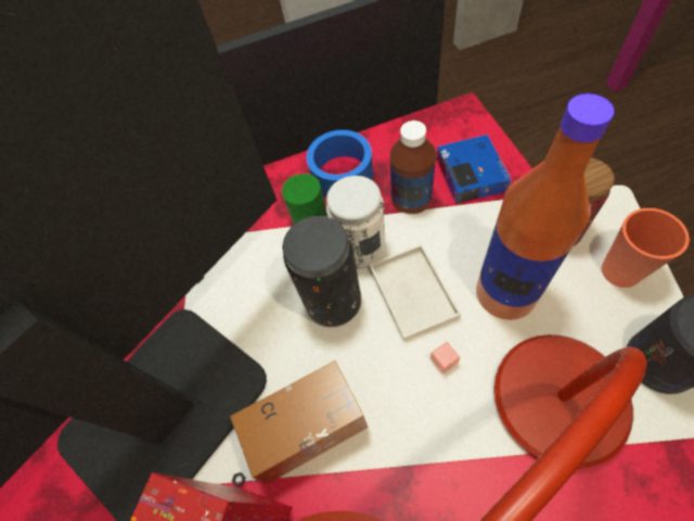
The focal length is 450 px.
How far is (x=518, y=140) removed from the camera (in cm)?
150.8

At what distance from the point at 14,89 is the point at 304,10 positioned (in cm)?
141.8

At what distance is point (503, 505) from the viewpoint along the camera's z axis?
177mm

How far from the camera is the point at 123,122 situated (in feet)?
1.038

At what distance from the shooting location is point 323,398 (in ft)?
1.539

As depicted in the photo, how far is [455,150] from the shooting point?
66.9 centimetres

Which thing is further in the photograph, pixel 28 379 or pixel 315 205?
pixel 315 205

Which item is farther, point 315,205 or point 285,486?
point 315,205

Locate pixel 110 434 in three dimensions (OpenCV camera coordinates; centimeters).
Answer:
(-27.9, 20.5, 53.6)

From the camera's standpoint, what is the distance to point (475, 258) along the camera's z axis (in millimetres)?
608

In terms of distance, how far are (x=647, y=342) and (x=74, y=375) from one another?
54.2 centimetres

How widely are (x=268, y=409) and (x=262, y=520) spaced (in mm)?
104

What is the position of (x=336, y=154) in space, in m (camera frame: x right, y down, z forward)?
(-0.016, -0.167, 0.717)

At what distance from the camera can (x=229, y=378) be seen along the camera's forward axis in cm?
55.4

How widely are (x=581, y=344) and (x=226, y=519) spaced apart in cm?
41.7

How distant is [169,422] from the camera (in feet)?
1.692

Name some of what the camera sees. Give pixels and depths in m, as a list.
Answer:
- jar (359, 216): 0.518 m
- cup (648, 238): 0.542 m
